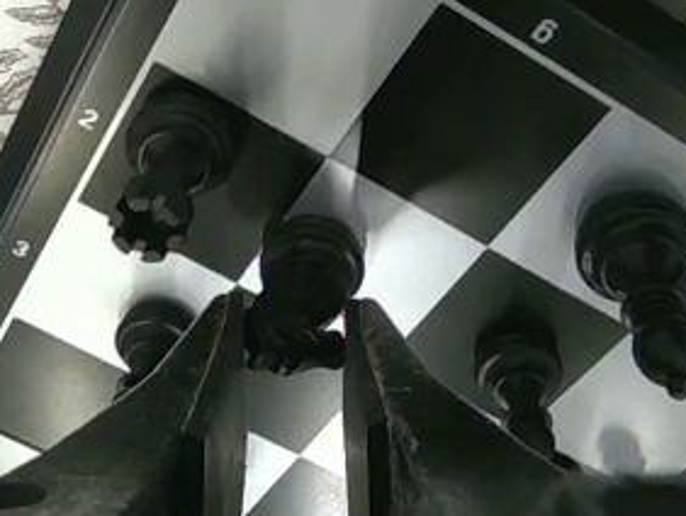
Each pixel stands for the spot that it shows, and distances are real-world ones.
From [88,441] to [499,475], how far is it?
0.038 m

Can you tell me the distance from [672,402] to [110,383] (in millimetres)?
107

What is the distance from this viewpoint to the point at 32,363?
18.6 cm

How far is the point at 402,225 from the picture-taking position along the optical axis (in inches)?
6.32

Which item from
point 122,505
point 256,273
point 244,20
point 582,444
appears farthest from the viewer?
point 582,444

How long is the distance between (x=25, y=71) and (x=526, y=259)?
0.308ft

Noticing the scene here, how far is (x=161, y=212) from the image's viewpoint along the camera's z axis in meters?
0.130

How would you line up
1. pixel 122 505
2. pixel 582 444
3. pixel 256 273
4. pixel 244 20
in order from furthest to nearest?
pixel 582 444, pixel 256 273, pixel 244 20, pixel 122 505

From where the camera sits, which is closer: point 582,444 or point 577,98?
point 577,98

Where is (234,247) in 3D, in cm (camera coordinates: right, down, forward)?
(-1.9, -0.2, 16.6)

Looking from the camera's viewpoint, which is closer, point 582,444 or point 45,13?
point 45,13

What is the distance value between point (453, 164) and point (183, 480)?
0.085 m

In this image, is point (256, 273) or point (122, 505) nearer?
point (122, 505)

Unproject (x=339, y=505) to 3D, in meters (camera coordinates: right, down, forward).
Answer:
(-0.001, 0.052, 0.205)

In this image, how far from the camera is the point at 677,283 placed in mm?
148

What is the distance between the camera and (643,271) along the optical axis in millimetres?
147

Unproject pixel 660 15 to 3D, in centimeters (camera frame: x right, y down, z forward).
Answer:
(4.6, -3.5, 13.8)

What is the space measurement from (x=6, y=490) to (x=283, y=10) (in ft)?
0.281

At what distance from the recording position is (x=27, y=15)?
6.29 inches

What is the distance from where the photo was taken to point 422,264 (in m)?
0.165

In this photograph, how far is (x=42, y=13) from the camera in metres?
0.159

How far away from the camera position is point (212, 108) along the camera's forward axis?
0.149 meters
